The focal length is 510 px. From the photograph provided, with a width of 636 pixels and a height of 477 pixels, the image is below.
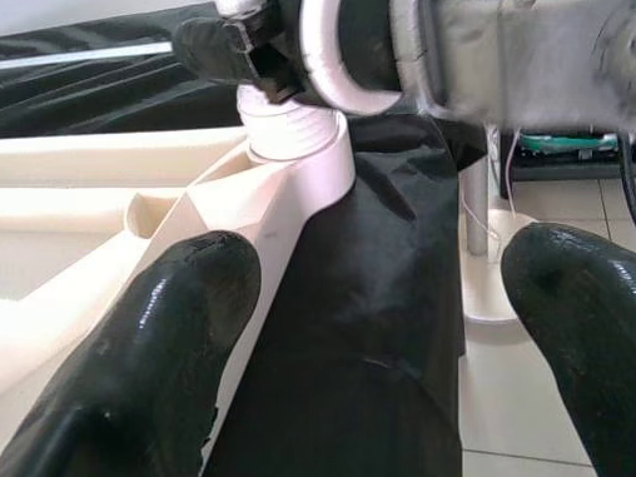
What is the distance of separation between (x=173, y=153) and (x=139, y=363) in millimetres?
237

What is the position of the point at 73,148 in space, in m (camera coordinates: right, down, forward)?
(-0.144, -0.053, 0.304)

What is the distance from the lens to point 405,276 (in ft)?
0.819

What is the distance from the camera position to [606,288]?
0.070 meters

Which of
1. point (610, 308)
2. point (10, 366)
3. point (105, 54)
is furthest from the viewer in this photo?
point (105, 54)

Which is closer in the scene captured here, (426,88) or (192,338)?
(192,338)

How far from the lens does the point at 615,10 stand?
0.124m

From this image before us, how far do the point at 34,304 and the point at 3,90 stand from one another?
14.23 inches

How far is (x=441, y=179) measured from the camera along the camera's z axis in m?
0.302

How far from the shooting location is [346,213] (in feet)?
0.934

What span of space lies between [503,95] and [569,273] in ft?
0.311

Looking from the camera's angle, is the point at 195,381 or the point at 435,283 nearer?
the point at 195,381

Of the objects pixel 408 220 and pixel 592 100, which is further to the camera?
pixel 408 220

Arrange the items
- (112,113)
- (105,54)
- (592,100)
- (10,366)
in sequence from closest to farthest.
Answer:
(592,100) < (10,366) < (112,113) < (105,54)

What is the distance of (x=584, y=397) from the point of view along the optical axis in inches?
2.94

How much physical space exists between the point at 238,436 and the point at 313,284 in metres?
0.080

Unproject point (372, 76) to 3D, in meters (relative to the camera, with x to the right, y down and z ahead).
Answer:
(0.020, -0.058, 0.180)

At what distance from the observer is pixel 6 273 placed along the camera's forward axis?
264 millimetres

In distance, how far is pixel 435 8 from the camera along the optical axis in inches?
5.98

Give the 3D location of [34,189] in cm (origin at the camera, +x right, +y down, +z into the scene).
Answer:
(-16.2, -2.8, 29.8)

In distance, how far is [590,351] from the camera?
0.072 meters

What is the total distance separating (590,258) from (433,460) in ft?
0.477

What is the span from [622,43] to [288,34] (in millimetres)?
110
